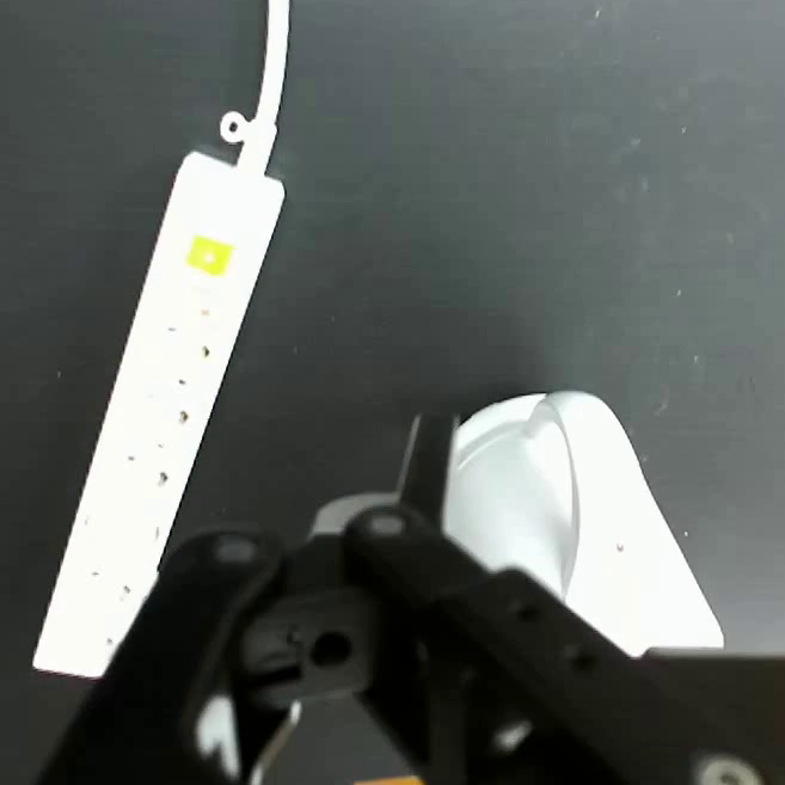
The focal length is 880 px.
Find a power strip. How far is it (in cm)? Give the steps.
Pixel: (159, 414)
Opposite edges: (141, 291), (241, 322)
Size in the image = sqrt((241 - 141)**2 + (322 - 291)**2) = 105 px
Physical size ~ 5.3 cm
Depth = focal length * physical size / size in the image = 880 * 5.3 / 105 = 44.4 cm
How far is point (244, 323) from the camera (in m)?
0.491
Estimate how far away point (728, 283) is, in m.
0.542
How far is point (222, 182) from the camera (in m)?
0.446
